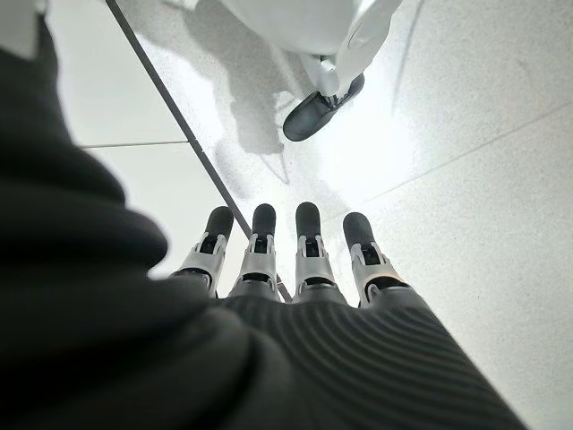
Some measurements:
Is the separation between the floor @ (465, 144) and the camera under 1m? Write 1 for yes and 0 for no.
1

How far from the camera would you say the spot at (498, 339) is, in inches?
about 22.9in

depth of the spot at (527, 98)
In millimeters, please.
about 512mm

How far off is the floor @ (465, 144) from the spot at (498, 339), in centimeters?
about 40.0cm

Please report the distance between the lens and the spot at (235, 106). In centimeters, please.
about 59.9cm

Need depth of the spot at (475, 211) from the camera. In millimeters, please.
about 558mm

